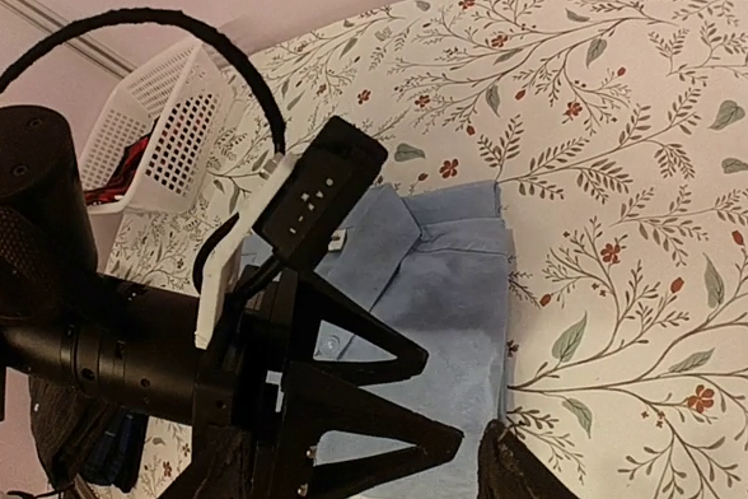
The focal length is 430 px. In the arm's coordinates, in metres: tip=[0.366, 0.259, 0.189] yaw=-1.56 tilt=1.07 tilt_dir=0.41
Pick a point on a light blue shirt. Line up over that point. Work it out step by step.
Light blue shirt: pixel (422, 260)
Where the gripper would land: (538, 427)
Gap right in the image ~ -0.056 m
Gap up in the image ~ 0.118 m
Image right, in the arm's axes = (cos(yaw), sin(yaw)) = (cos(-1.56), sin(-1.56)) = (0.011, -1.000)
Image up, in the arm's axes = (-sin(yaw), cos(yaw)) = (1.000, 0.011)
Move = gap right * image right + gap up * image up = -0.056 * (0.011, -1.000) + 0.118 * (1.000, 0.011) = (0.117, 0.057) m
Target = tip + move = (0.366, 0.259) + (0.117, 0.057) = (0.483, 0.316) m
Length of the move = sqrt(0.117**2 + 0.057**2) = 0.130 m
Lined up before the move (within 0.02 m)? 0.130 >= 0.02, so no
